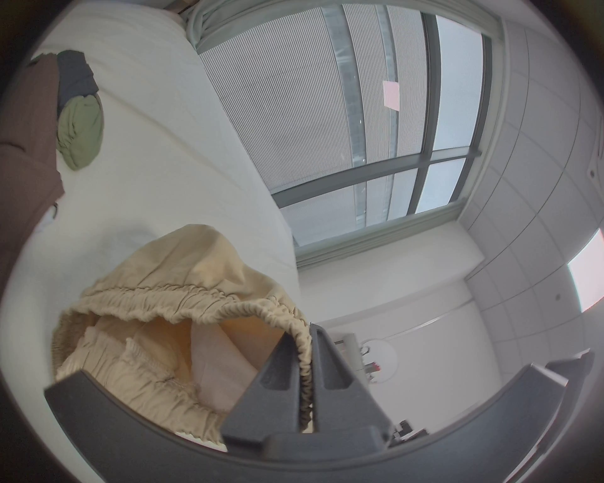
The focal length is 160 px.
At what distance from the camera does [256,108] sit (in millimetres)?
890

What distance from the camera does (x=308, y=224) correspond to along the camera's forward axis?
1.786 metres

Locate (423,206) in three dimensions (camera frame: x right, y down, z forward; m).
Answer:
(1.713, -0.501, 1.933)

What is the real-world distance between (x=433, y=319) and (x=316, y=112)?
3.115m

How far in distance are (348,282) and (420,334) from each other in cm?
154.9

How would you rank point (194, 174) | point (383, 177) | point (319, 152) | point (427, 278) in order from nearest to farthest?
point (194, 174)
point (319, 152)
point (383, 177)
point (427, 278)

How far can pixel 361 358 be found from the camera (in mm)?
1843

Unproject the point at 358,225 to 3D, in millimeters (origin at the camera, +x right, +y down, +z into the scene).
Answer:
(709, -207, 1983)

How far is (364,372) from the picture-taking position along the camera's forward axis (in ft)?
5.557

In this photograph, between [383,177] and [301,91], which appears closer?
[301,91]

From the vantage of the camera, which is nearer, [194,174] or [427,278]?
[194,174]

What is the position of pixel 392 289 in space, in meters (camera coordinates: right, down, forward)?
(1.146, 0.599, 1.849)

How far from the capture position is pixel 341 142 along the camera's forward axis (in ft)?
3.953

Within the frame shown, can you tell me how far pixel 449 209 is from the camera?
179.1 cm

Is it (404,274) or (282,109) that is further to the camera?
(404,274)

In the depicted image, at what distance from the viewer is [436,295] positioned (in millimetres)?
2153

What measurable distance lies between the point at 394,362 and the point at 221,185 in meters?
3.000

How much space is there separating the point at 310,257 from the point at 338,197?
83.1cm

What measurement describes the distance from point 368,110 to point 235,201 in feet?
3.951

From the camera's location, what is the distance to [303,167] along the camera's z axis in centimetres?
135.0

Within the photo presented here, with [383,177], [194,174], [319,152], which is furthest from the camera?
[383,177]

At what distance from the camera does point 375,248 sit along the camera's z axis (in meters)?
2.170

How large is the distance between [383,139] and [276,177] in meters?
1.026
